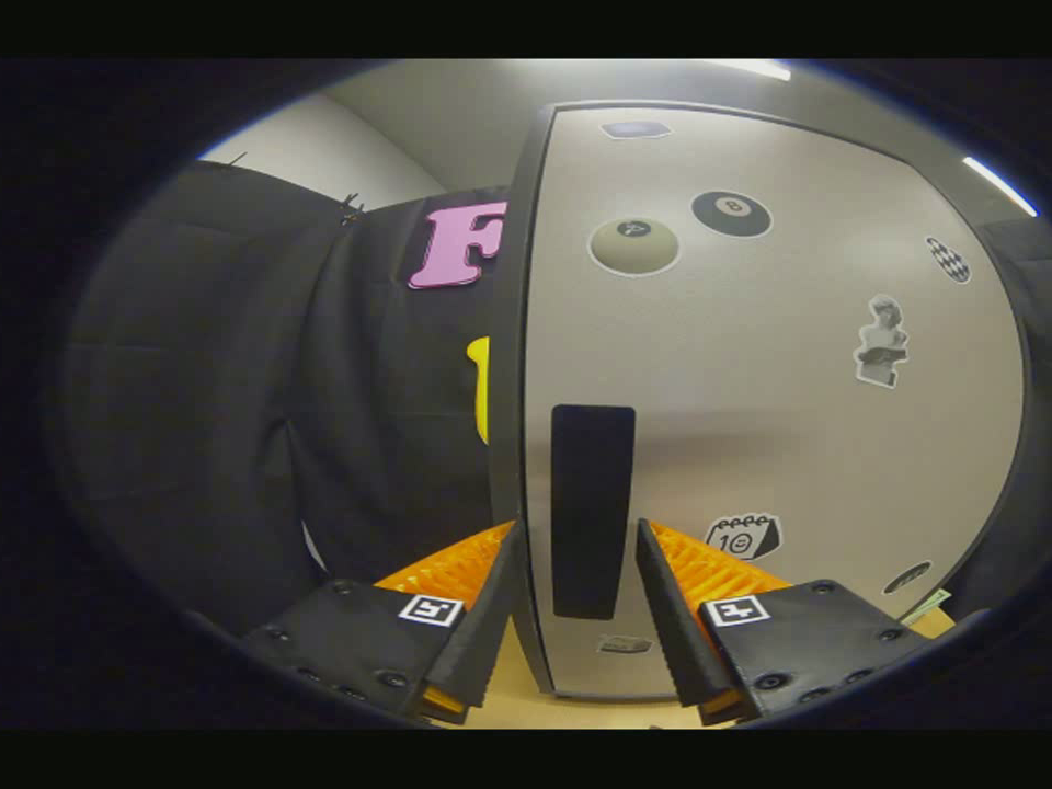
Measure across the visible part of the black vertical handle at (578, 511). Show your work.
Physical size ≈ 3.8 cm
Opposite edges: (550, 510), (627, 514)
Apparent size = sqrt((627 - 550)^2 + (514 - 510)^2) = 77 px
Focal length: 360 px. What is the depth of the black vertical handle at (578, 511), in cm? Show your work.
Depth = focal length * physical size / apparent size = 360 * 3.8 / 77 = 17.8 cm
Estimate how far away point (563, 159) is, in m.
0.15
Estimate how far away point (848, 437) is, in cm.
14.6
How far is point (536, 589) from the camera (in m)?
0.19
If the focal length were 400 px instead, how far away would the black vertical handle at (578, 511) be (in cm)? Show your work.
Depth = focal length * physical size / apparent size = 400 * 3.8 / 77 = 19.7 cm
